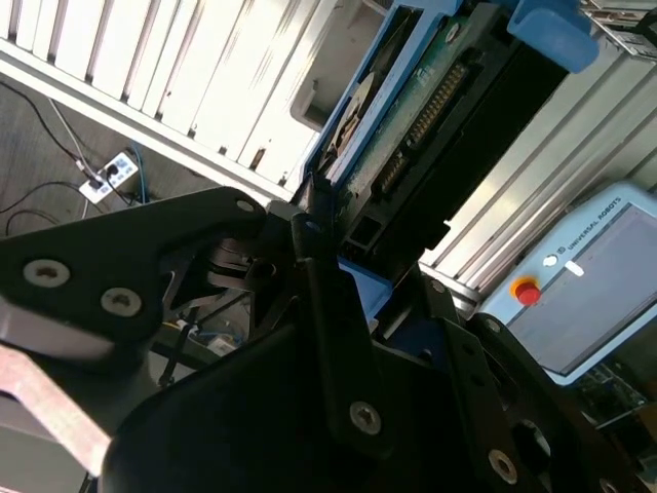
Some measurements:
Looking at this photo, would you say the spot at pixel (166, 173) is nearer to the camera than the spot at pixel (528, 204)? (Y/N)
N.

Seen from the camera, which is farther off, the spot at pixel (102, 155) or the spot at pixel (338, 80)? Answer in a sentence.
I think the spot at pixel (102, 155).

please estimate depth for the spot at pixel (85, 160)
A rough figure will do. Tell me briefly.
Depth: 1366 mm.

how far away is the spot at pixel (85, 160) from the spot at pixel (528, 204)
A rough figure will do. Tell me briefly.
approx 1387 mm

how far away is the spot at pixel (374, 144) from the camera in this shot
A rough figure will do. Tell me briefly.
Close to 136 mm.

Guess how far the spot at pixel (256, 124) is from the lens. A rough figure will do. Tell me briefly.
Maybe 469 mm.

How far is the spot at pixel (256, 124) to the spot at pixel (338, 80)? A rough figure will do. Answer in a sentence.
The distance is about 107 mm.

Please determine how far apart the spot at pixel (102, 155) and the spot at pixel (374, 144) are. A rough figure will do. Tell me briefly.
Somewhere around 1464 mm.

